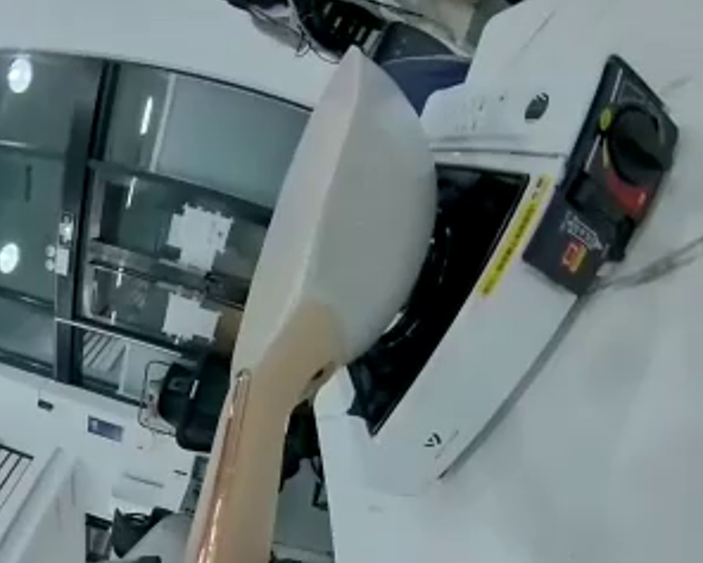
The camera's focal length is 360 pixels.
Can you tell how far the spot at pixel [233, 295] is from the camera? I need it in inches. Approx. 129.4 in
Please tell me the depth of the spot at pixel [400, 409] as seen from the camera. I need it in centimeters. Approx. 26.6 cm
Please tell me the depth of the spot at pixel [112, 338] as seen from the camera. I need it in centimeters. Approx. 318.6 cm
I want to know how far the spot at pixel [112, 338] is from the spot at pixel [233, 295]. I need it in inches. Approx. 57.3 in
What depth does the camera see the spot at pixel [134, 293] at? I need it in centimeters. Approx. 305.9 cm
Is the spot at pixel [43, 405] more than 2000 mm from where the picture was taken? Yes
